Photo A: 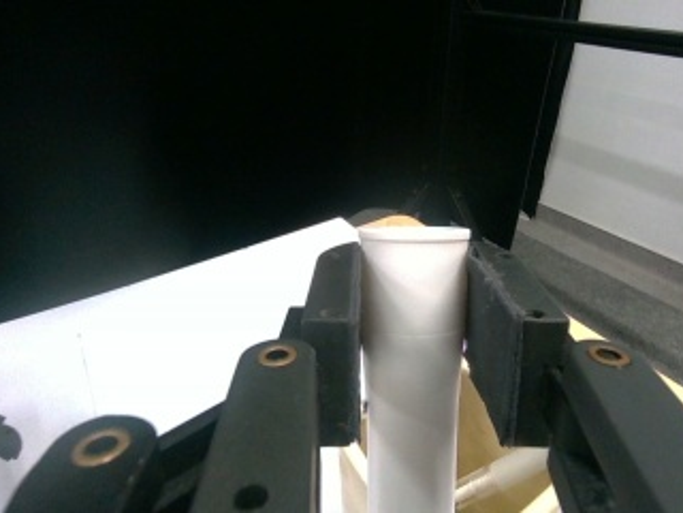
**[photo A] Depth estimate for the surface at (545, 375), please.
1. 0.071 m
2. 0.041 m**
1

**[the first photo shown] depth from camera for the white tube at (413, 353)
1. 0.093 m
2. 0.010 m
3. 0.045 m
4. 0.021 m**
1

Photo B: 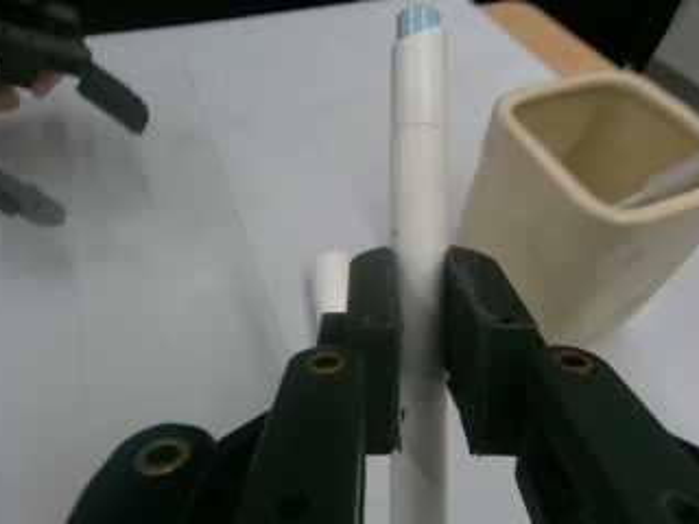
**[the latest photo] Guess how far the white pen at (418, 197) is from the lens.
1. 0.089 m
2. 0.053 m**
1

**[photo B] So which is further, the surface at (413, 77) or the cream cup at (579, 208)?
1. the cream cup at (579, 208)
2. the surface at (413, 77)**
1

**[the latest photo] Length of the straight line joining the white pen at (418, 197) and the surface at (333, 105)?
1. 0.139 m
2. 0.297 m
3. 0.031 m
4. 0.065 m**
2

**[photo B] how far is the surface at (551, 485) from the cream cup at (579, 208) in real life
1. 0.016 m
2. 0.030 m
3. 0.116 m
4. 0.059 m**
3

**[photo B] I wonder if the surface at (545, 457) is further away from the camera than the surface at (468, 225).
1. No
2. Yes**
1

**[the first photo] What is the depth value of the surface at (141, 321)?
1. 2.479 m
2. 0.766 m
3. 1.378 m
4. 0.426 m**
4

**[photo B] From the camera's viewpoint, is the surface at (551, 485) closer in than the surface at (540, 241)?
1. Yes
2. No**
1

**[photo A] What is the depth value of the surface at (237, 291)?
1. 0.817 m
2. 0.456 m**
2

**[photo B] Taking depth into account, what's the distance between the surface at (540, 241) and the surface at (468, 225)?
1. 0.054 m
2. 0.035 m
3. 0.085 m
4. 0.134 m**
1

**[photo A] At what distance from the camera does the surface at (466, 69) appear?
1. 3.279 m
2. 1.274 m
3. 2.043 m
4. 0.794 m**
2

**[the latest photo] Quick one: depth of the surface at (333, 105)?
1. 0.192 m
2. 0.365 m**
2

